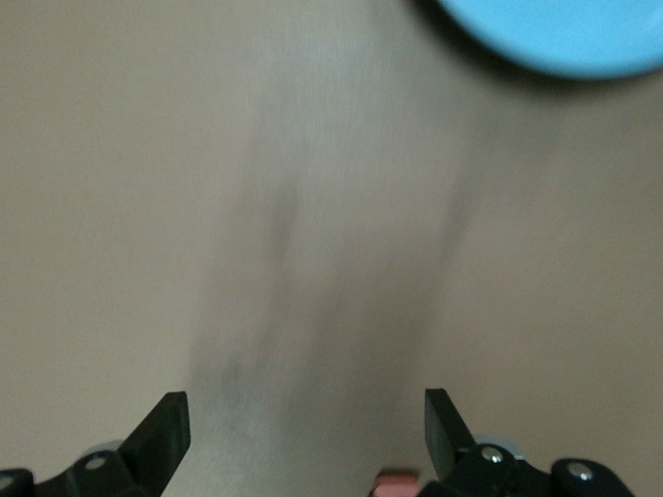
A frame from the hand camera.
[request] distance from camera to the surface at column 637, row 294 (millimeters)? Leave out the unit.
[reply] 225
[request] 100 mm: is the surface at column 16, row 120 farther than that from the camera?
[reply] yes
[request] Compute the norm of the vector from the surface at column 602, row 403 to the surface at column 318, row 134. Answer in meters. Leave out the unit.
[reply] 0.226
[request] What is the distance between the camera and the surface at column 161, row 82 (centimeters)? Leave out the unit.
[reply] 21.2
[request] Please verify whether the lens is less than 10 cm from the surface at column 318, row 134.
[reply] no
